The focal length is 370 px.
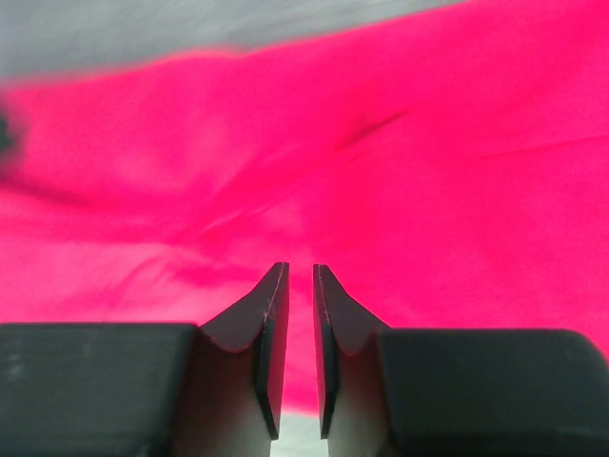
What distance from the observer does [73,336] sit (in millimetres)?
34

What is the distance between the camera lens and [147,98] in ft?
0.68

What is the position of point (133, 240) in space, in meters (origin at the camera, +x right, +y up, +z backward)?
(-0.109, -0.008, -0.235)

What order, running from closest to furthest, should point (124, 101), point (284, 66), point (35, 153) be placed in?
1. point (284, 66)
2. point (124, 101)
3. point (35, 153)

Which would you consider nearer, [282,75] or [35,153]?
[282,75]

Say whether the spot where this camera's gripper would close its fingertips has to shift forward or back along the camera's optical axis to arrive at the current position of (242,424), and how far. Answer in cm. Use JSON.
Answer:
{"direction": "back", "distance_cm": 8.4}

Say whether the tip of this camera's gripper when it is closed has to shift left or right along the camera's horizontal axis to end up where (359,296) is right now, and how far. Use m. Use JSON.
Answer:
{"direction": "right", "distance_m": 0.031}

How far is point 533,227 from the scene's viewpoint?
166 mm

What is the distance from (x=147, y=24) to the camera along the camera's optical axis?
198 mm

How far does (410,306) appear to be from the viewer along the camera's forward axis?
195mm

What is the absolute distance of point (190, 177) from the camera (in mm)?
211

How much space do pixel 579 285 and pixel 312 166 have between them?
0.14 metres

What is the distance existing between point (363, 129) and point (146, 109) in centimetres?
12.4

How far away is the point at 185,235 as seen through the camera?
0.728 ft

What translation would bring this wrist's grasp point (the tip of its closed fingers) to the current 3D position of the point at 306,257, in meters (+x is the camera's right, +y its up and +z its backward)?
(0.003, 0.002, -0.054)

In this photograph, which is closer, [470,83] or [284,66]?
[470,83]

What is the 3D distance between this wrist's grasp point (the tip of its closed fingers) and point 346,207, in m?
0.05

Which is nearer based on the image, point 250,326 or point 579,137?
point 250,326

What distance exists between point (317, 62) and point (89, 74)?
0.450ft

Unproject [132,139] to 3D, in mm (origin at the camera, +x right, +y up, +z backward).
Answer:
(-101, 52, -216)

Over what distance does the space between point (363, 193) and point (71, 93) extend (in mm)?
184

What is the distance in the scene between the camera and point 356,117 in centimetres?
17.4

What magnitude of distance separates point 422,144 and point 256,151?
0.08m

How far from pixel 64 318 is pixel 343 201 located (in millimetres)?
227

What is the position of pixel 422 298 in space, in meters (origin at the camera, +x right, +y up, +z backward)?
(0.060, -0.036, -0.192)

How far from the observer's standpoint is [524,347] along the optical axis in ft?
0.11

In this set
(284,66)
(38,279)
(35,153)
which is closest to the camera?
(284,66)
